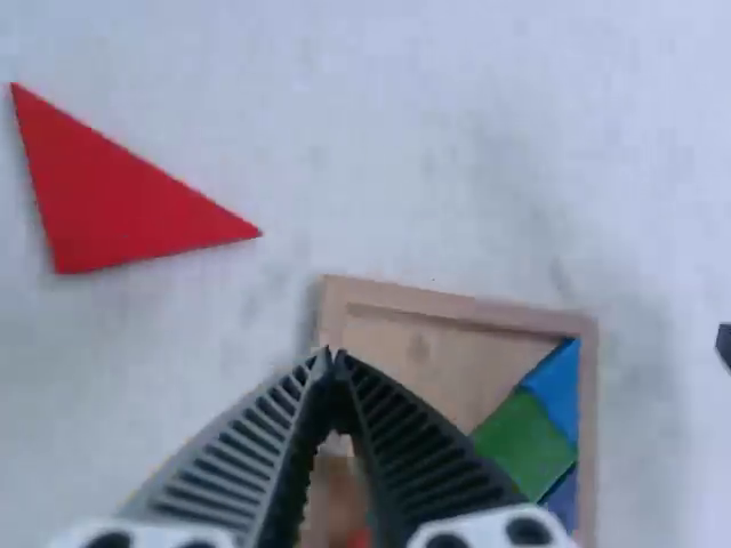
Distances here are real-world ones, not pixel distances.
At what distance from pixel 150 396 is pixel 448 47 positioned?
188mm

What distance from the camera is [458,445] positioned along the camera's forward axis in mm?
92

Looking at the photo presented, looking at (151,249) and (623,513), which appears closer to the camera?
(151,249)

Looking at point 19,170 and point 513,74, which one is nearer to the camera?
point 19,170

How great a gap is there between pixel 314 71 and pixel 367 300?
0.317 ft

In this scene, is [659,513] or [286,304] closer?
[286,304]

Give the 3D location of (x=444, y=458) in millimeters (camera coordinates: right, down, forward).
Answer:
(14, 32, 90)

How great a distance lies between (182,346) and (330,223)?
2.81 inches

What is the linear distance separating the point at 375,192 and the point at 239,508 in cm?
14.9

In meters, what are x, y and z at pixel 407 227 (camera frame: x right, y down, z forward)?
(0.017, -0.019, 0.211)

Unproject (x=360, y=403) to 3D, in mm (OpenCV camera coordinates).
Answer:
(-1, 26, 105)

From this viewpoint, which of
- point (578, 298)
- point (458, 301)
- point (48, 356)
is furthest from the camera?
point (578, 298)

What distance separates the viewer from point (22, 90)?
0.18 metres

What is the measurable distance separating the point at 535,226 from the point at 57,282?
0.19 metres

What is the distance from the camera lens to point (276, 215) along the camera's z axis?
198 mm

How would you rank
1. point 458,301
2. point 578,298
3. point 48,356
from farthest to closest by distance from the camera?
1. point 578,298
2. point 458,301
3. point 48,356

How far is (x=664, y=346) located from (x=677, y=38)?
161 mm

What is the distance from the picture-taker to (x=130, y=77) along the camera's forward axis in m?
0.19

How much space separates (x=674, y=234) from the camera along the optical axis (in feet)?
0.81

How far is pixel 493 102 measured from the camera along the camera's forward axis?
232mm

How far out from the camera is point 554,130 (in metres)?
0.24

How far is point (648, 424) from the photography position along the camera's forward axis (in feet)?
0.74

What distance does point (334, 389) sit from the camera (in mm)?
116
